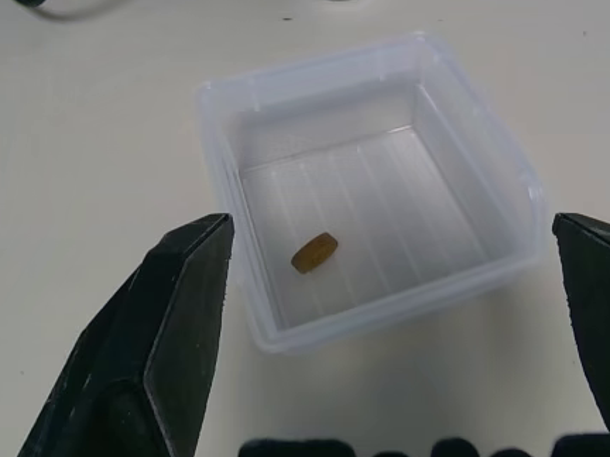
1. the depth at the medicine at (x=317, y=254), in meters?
0.216 m
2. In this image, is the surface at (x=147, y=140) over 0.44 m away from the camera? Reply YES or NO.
NO
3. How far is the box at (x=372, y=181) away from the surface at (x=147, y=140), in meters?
0.107 m
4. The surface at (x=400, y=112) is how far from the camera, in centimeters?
25.4 cm
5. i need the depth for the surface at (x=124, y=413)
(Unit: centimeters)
8.3 cm
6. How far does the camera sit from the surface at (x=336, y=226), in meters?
0.231 m
